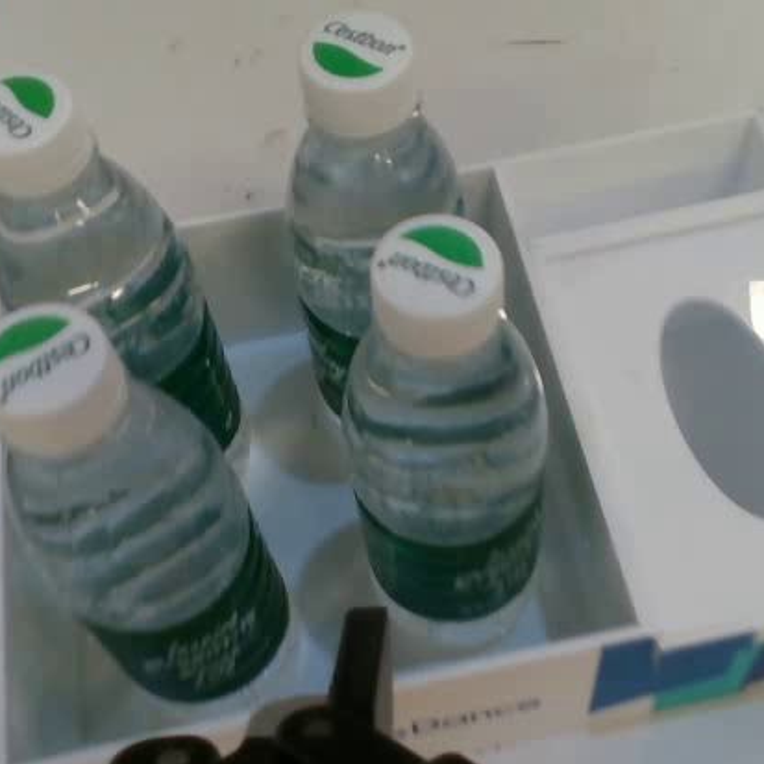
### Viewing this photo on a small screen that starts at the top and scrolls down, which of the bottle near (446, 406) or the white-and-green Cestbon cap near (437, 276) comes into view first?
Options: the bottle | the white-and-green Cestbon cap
the white-and-green Cestbon cap

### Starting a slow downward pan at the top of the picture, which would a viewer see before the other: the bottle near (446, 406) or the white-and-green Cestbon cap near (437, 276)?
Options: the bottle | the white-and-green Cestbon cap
the white-and-green Cestbon cap

